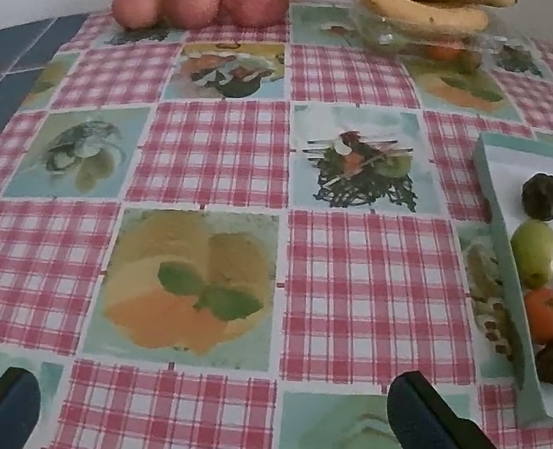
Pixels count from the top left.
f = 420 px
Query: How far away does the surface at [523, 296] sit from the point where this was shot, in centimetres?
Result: 24cm
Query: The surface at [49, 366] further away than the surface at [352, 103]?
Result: no
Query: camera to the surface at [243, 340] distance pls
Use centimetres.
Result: 24cm
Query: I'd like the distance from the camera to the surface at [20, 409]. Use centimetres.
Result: 8cm
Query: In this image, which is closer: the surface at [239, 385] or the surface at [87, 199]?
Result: the surface at [239, 385]
